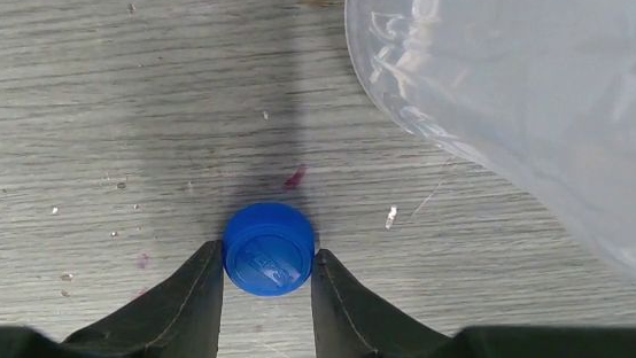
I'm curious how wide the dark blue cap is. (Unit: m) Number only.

0.03

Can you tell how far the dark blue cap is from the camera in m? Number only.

0.14

